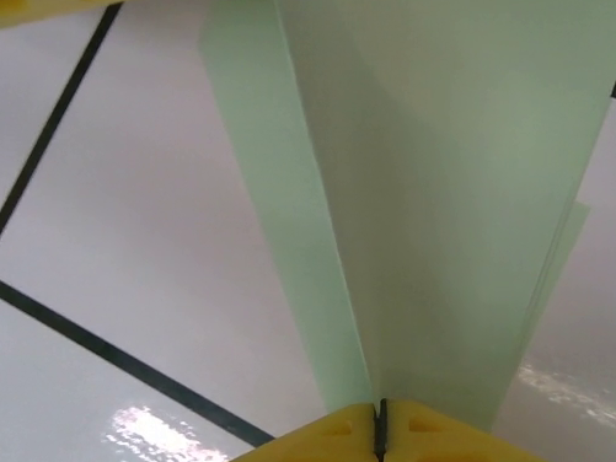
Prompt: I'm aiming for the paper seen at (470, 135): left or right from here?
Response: right

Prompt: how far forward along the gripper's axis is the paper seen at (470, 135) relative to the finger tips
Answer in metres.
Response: 0.036 m

